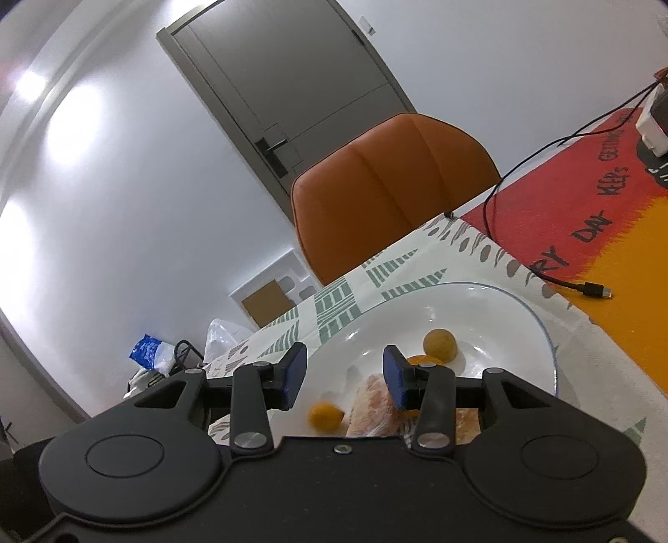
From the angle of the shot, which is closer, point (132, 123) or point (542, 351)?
point (542, 351)

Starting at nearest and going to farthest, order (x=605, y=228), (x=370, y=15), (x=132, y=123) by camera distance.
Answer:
(x=605, y=228) → (x=370, y=15) → (x=132, y=123)

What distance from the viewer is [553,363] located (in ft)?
0.419

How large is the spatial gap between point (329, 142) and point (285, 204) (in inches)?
15.73

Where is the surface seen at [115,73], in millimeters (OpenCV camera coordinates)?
(-1338, -1188, 1157)

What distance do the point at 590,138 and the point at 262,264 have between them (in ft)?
5.233

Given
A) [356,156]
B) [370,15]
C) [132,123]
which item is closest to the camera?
[356,156]

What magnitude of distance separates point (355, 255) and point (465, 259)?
0.364 metres

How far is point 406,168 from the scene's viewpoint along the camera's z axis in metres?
0.679

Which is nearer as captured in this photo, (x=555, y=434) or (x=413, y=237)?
(x=555, y=434)

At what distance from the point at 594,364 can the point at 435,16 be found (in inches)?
43.62

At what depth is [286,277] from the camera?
1705mm

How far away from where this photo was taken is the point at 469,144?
60.9 cm

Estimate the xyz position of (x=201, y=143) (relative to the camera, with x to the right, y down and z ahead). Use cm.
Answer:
(-74.3, -69.6, 141.3)

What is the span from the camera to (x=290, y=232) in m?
1.644

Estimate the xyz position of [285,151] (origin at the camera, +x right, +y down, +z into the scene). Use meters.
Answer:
(-0.294, -0.635, 1.489)

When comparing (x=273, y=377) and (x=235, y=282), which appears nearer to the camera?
(x=273, y=377)

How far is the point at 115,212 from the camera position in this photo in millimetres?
1461

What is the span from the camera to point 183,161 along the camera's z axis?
1.431 metres

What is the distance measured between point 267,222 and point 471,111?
1135 millimetres

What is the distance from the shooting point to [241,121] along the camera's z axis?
140.1 cm

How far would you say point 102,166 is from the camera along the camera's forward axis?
4.419 feet

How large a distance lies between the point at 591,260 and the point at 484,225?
16.1 cm
